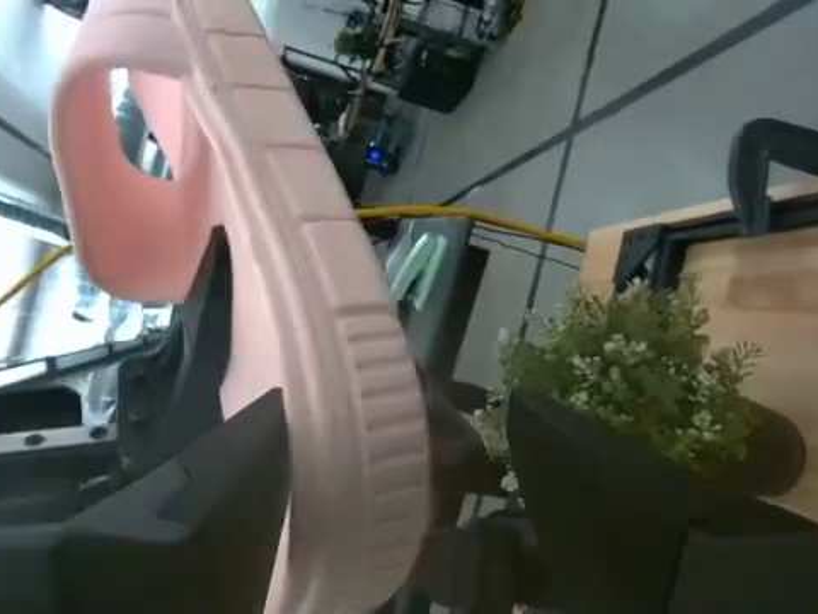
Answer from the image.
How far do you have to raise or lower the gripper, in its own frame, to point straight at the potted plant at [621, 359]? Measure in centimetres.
down: 8.8
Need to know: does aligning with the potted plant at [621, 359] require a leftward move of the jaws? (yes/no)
No
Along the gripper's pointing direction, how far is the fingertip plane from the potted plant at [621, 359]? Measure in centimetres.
20.6
